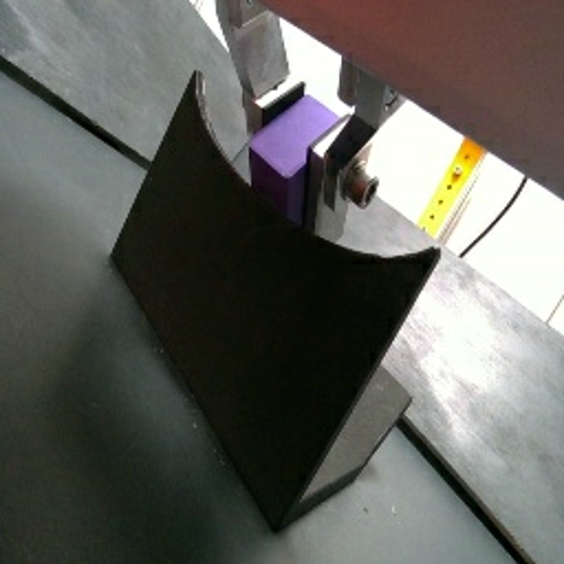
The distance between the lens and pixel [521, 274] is 47 centimeters.
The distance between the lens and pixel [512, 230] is 48 centimeters.
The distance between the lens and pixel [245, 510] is 10 centimeters.
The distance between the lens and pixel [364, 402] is 18 centimeters.
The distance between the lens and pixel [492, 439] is 28 centimeters.
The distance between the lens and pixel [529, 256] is 46 centimeters.
